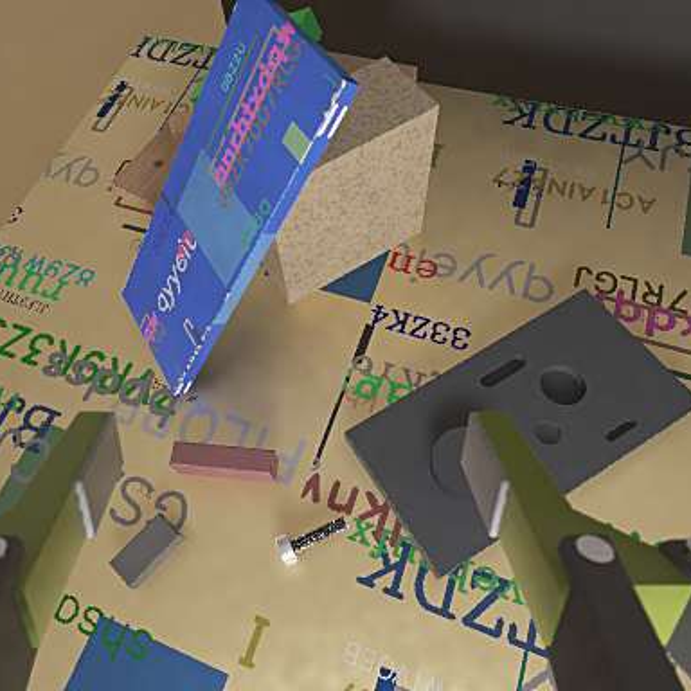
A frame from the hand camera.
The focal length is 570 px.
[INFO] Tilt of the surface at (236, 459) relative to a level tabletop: 1 deg
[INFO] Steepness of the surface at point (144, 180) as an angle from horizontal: 0 deg
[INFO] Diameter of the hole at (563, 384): 2.5 centimetres
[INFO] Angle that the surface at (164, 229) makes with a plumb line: 39 deg
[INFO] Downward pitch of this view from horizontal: 63 deg
